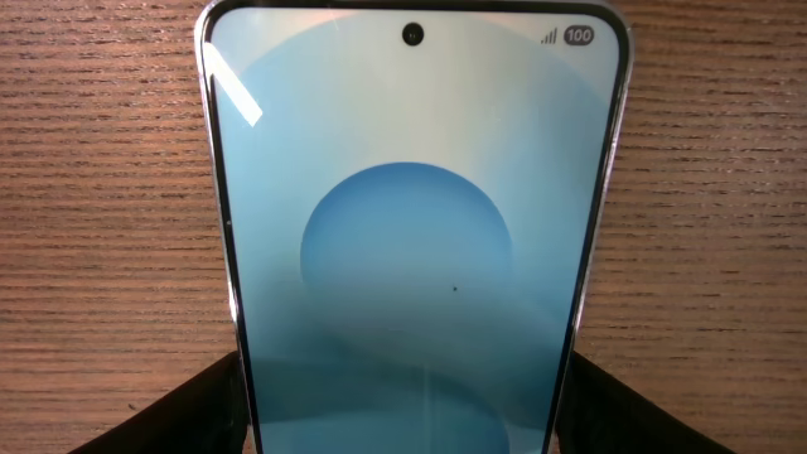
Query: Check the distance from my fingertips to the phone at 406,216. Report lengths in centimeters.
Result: 4.1 cm, roughly.
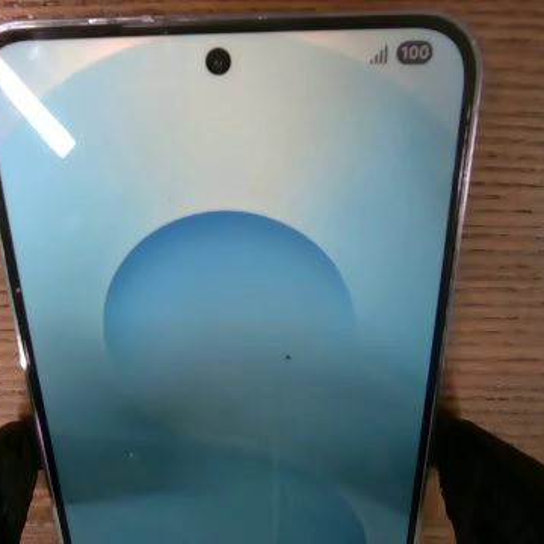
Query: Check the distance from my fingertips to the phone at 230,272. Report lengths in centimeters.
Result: 3.9 cm, roughly.
